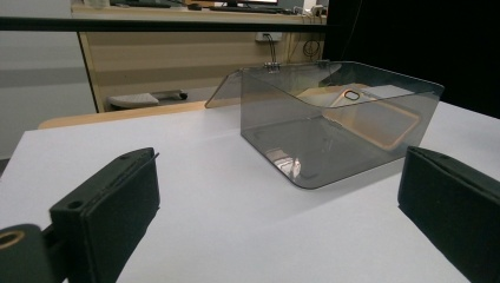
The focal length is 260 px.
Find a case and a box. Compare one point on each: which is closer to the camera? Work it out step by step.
Case: at (377, 116), depth: about 27.7 cm
Box: at (329, 133), depth: about 25.2 cm
Compare the depths: 25.2 < 27.7
Closer to the camera: box
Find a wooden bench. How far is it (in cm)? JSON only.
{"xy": [177, 53], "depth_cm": 138.8}
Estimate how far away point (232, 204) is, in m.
0.26
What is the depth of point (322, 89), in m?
0.45
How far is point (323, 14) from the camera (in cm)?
162.2
